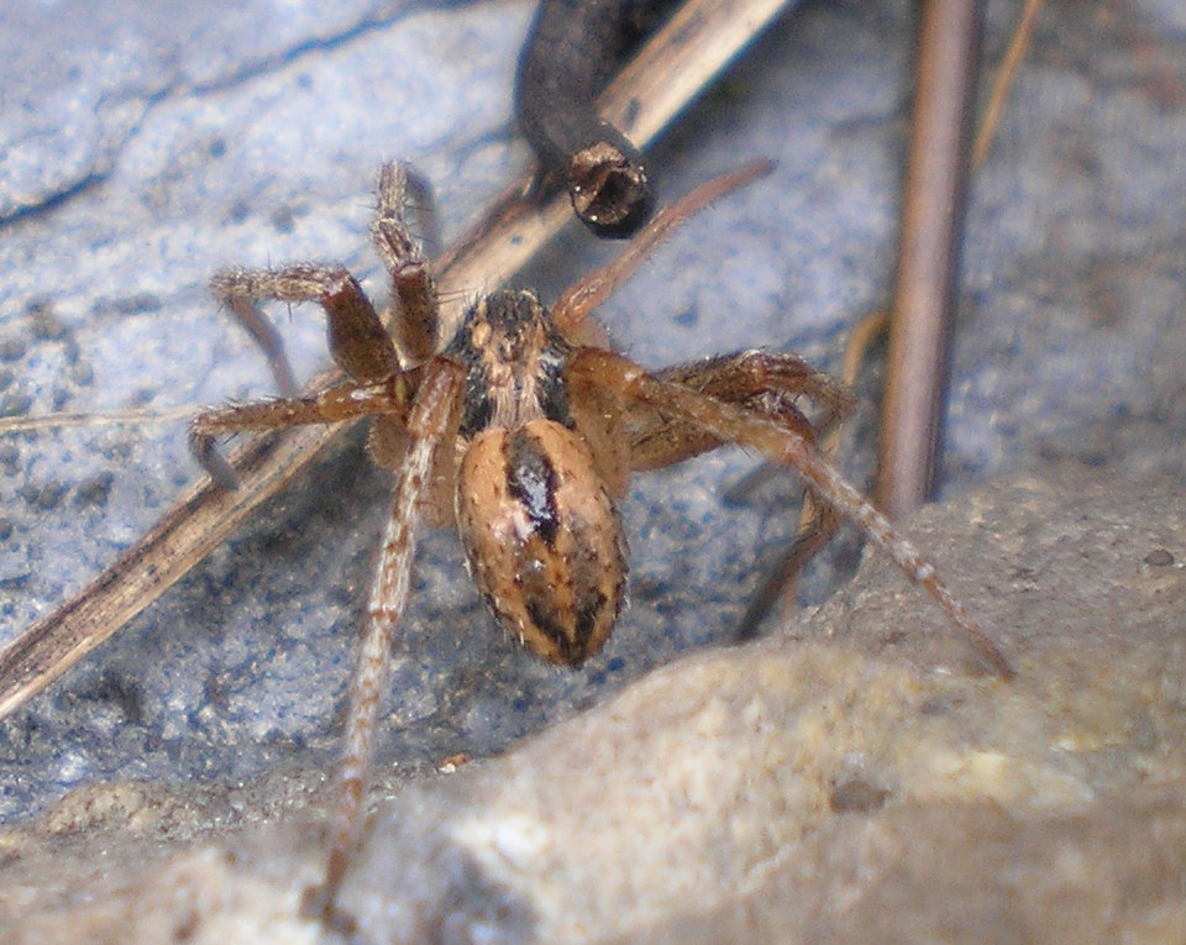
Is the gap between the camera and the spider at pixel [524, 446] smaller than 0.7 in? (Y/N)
N
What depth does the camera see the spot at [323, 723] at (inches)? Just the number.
1.4
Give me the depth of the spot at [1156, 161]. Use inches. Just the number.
1.6
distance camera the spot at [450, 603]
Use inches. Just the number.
1.5
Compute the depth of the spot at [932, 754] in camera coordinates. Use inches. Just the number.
1.0
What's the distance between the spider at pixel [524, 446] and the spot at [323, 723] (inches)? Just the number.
0.3
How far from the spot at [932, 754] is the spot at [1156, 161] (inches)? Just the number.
0.8
